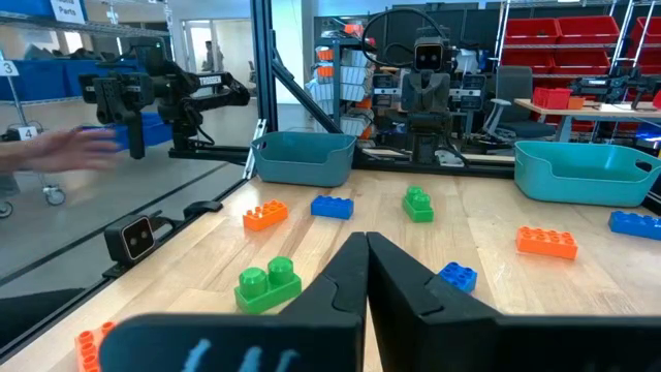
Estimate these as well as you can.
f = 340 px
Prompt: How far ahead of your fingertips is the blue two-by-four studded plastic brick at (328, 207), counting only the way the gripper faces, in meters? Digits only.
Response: 0.376

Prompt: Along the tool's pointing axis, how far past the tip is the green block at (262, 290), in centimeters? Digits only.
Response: 17.3

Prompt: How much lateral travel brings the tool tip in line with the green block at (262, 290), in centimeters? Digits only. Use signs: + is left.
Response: 7.8

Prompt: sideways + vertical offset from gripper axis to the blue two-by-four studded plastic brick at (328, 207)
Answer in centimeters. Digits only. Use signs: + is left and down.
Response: (1.7, 15.1)

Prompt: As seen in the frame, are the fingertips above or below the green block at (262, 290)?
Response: above

